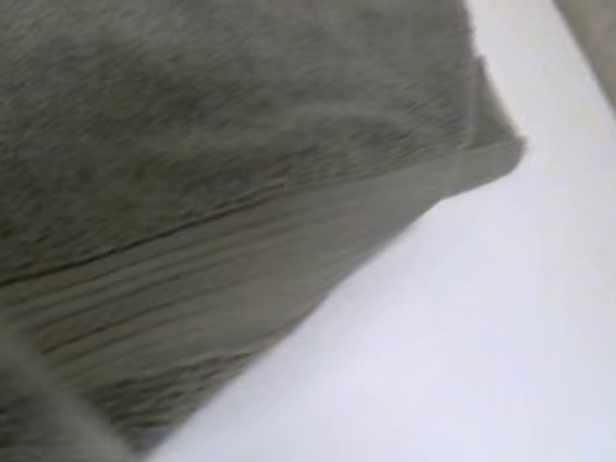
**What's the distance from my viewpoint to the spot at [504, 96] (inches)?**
21.7 in

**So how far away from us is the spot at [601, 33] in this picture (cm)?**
64.9 cm

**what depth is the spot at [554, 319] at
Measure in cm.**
49.7 cm

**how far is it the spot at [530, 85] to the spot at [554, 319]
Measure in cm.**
16.9 cm

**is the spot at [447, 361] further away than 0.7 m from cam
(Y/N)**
N

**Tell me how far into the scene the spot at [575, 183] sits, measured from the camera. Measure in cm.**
56.8 cm

